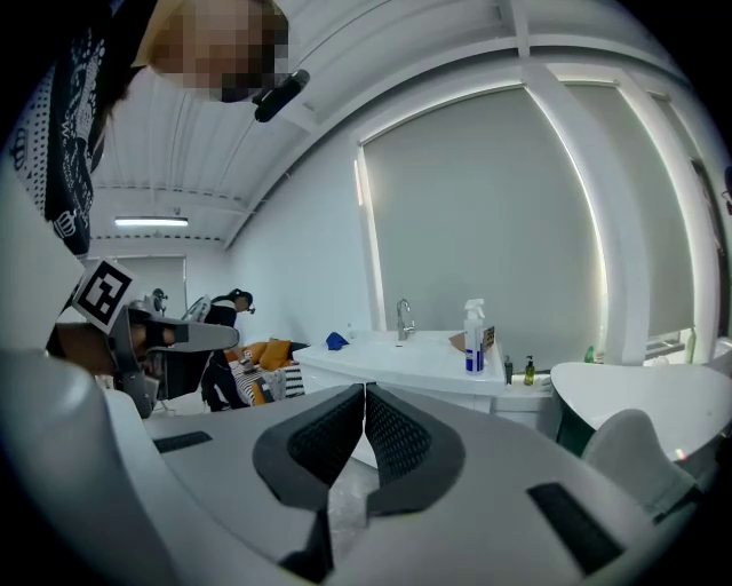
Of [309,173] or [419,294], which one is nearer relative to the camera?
[419,294]

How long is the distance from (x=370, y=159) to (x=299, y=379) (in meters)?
2.034

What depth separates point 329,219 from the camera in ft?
4.641

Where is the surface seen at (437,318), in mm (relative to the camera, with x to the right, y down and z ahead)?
(498, 150, 1127)

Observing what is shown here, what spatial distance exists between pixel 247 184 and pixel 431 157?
8.066ft

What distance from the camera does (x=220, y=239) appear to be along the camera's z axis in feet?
10.621

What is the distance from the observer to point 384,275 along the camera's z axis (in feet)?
4.406

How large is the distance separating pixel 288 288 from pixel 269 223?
1.062 m

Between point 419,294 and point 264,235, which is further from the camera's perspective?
point 264,235

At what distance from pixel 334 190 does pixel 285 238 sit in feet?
2.790

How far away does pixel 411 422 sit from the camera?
0.068 m

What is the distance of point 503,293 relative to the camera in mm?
881

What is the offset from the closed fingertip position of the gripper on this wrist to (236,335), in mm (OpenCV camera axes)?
(-158, -3, 80)

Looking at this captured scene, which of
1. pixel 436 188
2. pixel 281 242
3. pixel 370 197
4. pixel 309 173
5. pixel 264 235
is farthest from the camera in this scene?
pixel 264 235

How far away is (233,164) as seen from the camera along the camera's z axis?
1.496 meters

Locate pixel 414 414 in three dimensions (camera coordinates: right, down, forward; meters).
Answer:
(0.024, 0.057, 0.072)

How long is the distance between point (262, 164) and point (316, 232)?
1.379m

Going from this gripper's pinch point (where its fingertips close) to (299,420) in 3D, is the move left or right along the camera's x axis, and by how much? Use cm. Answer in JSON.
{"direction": "left", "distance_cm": 2.3}

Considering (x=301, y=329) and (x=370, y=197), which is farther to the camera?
(x=301, y=329)

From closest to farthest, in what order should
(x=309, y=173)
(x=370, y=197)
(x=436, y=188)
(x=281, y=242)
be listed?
(x=436, y=188), (x=370, y=197), (x=309, y=173), (x=281, y=242)

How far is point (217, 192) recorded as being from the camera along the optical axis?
73.63 inches

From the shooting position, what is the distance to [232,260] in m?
3.219

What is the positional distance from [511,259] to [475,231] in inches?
11.16

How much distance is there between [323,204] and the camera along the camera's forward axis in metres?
1.456

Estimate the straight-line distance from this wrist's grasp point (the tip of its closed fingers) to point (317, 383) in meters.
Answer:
0.940

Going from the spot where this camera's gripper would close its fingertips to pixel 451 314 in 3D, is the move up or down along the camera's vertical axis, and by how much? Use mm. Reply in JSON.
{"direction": "down", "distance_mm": 62}

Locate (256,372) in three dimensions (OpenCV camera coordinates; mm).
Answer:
(-1210, 844, 1644)
